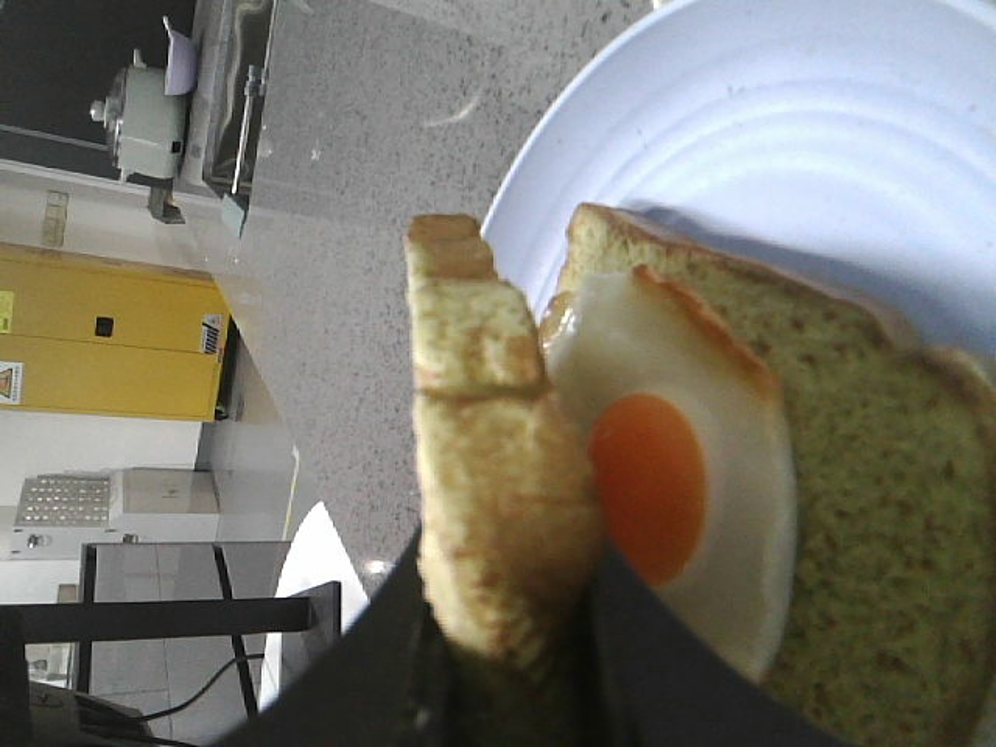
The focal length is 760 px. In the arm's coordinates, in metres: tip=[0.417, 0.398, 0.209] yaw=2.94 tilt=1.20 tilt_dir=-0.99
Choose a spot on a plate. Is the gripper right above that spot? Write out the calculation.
Plate: pixel (811, 136)
Where the gripper would land: (737, 574)
Offset right in the image ≈ 0.015 m
Offset up in the image ≈ 0.090 m
Image right, in the arm's axes = (cos(yaw), sin(yaw)) = (cos(2.94), sin(2.94)) = (-0.980, 0.200)
Image up, in the arm's axes = (-sin(yaw), cos(yaw)) = (-0.200, -0.980)
Move = offset right · image right + offset up · image up = 0.015 · (-0.980, 0.200) + 0.090 · (-0.200, -0.980) = (-0.033, -0.085) m
Goal = tip + move = (0.417, 0.398) + (-0.033, -0.085) = (0.384, 0.313) m
Length of the move = √((-0.033)² + (-0.085)²) = 0.091 m
Lined up (within 0.02 m)? 0.091 ≥ 0.02, so no
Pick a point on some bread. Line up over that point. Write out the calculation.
Bread: pixel (509, 551)
Where the gripper would land: (737, 574)
Offset right in the image ≈ 0.036 m (as if seen from straight overhead; perspective puts the point's pixel left of the landing spot)
Offset up in the image ≈ -0.003 m
Image right, in the arm's axes = (cos(yaw), sin(yaw)) = (cos(2.94), sin(2.94)) = (-0.980, 0.200)
Image up, in the arm's axes = (-sin(yaw), cos(yaw)) = (-0.200, -0.980)
Move = offset right · image right + offset up · image up = 0.036 · (-0.980, 0.200) + (-0.003) · (-0.200, -0.980) = (-0.035, 0.010) m
Goal = tip + move = (0.417, 0.398) + (-0.035, 0.010) = (0.382, 0.408) m
Length of the move = √((-0.035)² + 0.010²) = 0.036 m
Already lined up (within 0.02 m)? 0.036 ≥ 0.02, so no
